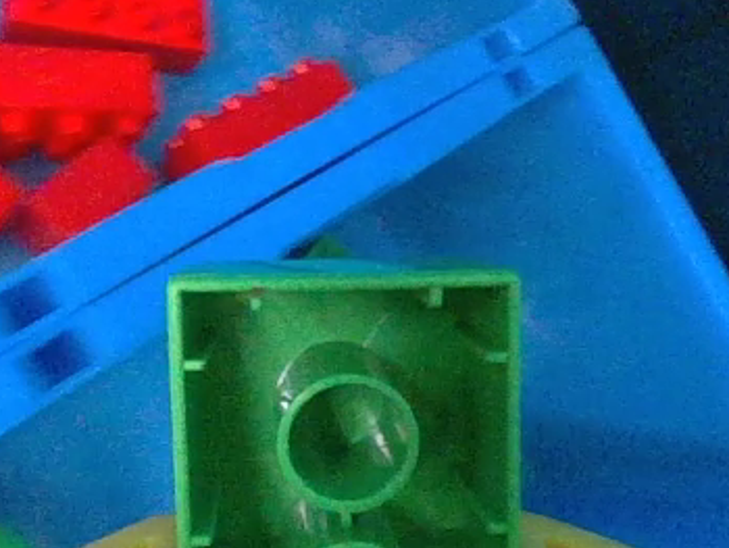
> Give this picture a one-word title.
Bricks
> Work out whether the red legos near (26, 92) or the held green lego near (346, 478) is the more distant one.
The red legos.
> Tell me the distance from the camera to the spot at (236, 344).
8.4 cm.
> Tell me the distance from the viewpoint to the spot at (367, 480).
7.7 cm.
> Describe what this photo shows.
A green toy brick is seen close up from its hollow underside, at the bottom of the view between yellowish gripper tips. Behind it are blue bins set at an angle, and the one at the upper left holds several red bricks. The upper right corner is dark.
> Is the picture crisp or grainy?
It looks grainy and somewhat soft.
